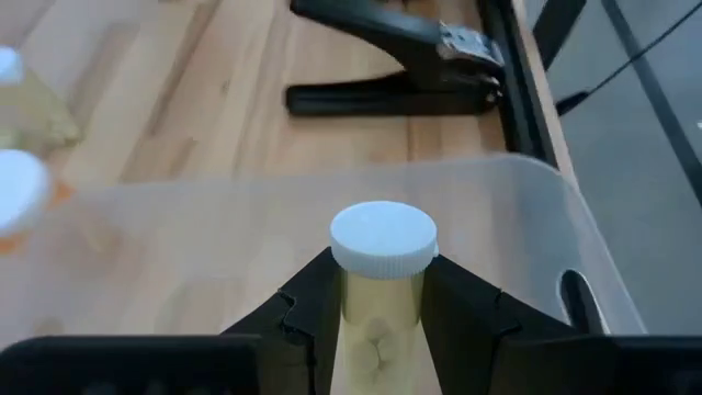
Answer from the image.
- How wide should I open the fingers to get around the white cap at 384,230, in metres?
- roughly 0.024 m
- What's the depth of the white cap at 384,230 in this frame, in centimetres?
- The white cap at 384,230 sits about 8.3 cm away.
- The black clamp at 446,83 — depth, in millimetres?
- 224 mm.
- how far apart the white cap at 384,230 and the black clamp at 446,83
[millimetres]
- I get 171 mm.
